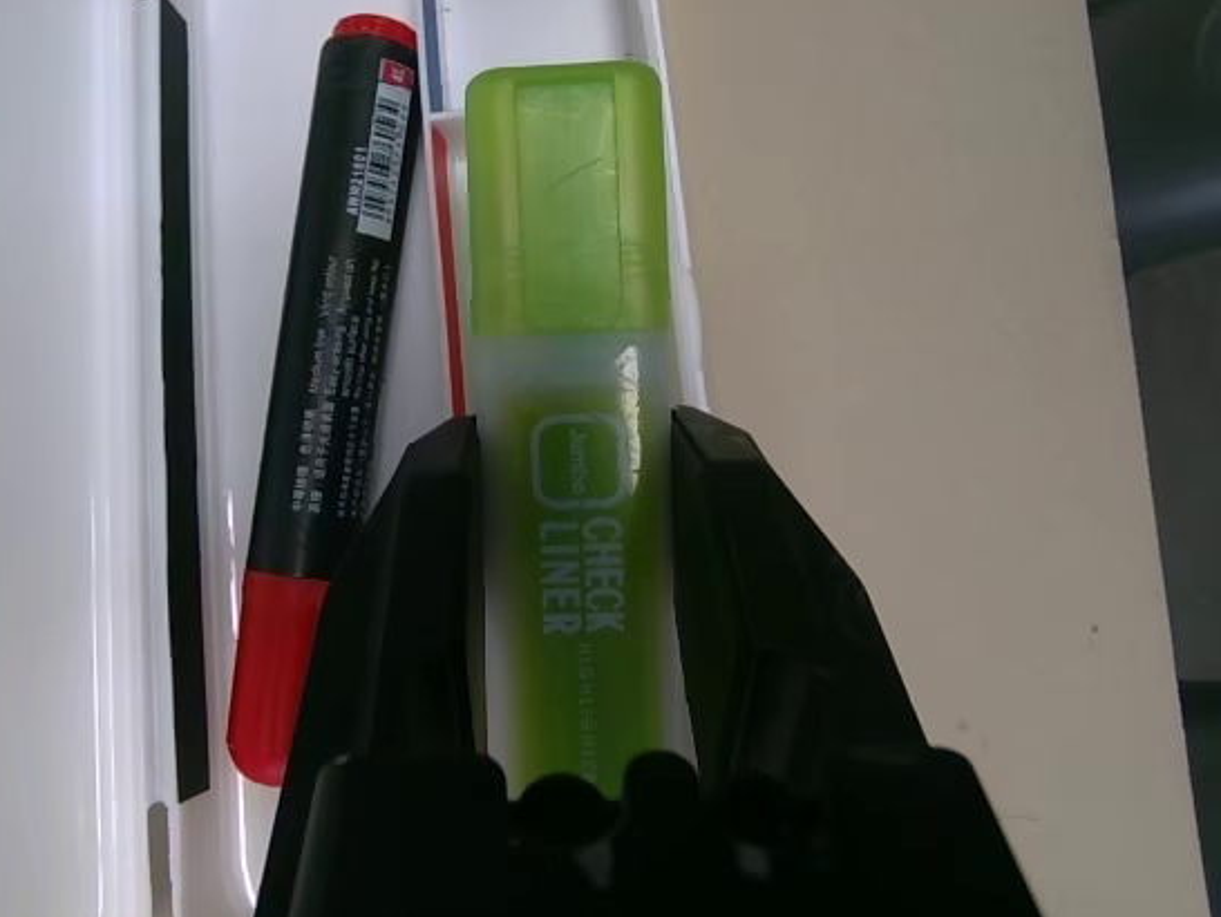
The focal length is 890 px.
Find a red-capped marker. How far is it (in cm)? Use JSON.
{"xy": [320, 385], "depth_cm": 13.9}
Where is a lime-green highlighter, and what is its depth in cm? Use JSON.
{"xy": [566, 249], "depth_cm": 10.7}
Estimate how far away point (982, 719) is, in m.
0.13
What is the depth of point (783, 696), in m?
0.07
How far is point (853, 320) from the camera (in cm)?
14.6
